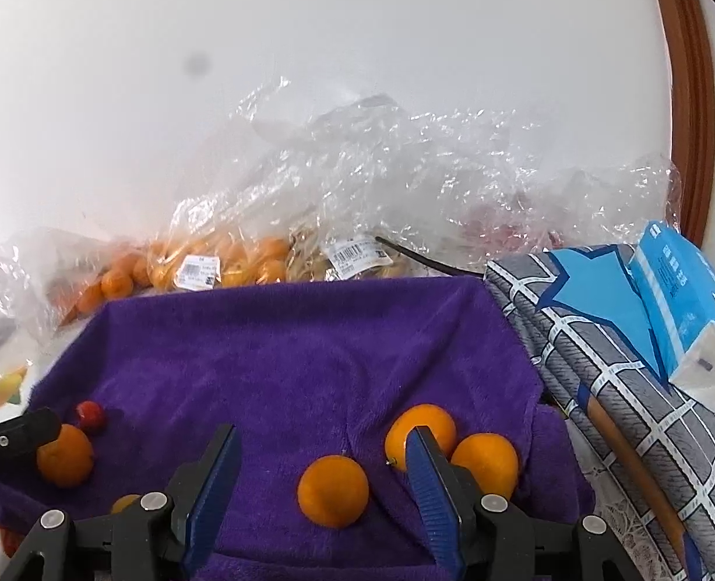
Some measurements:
By my estimate, the small orange located at x=333, y=491 is 5.2 in from the camera.
By my estimate, the point at x=67, y=150 is 14.0 in from the camera.
By my estimate, the point at x=113, y=134 is 14.0 in from the camera.
By my estimate, the point at x=513, y=421 is 6.3 in from the camera.
By my estimate, the point at x=116, y=361 is 9.8 in from the camera.
